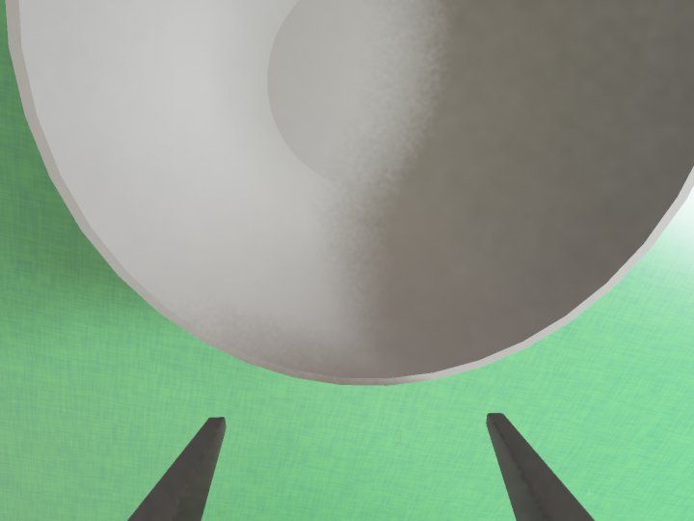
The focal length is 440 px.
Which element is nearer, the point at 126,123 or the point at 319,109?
the point at 126,123

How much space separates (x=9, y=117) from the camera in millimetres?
167

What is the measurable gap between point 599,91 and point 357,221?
9.4 centimetres

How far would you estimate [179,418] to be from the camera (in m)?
0.23

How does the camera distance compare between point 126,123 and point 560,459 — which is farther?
point 560,459

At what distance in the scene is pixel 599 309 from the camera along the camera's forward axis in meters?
0.21

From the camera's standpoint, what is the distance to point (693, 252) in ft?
0.65

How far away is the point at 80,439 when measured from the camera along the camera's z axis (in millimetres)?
231

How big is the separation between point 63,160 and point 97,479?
0.657 ft

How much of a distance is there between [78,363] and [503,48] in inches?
8.99

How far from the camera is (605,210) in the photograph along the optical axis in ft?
0.47

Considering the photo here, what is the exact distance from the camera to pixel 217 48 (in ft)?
0.50

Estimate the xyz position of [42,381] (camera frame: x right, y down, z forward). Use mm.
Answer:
(-148, 59, 216)

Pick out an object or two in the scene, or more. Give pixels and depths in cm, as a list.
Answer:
- bowl (363, 165): 17.5 cm

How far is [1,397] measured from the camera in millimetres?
219

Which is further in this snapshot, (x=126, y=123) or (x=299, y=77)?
(x=299, y=77)

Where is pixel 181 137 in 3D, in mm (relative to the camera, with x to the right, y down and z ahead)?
(-57, -42, 153)

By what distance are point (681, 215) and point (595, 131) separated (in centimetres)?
8.0
